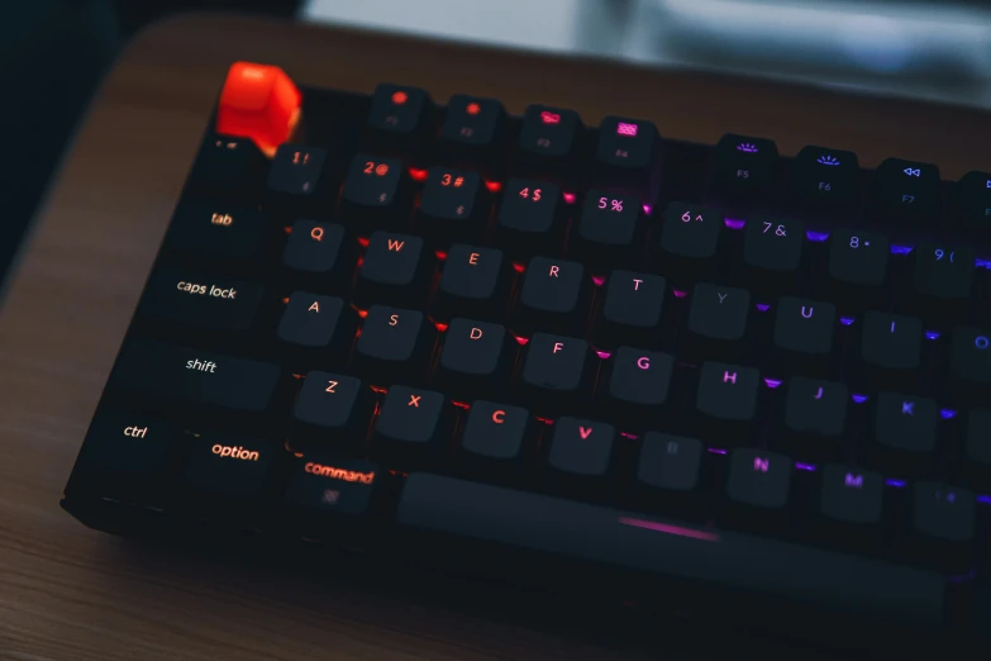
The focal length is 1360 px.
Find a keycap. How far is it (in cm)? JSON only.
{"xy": [670, 548], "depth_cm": 30.4}
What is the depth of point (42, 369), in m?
0.352
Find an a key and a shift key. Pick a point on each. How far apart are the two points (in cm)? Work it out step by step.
A key: pixel (201, 299), depth: about 33.3 cm
Shift key: pixel (195, 375), depth: about 32.7 cm
Gap in the image plane: about 1.8 cm
Depth gap = 33.3 - 32.7 = 0.6 cm
Distance = sqrt(gap in the image plane^2 + depth gap^2) = sqrt(1.8^2 + 0.6^2) = 1.9 cm
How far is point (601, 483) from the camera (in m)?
0.307
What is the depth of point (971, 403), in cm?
31.1
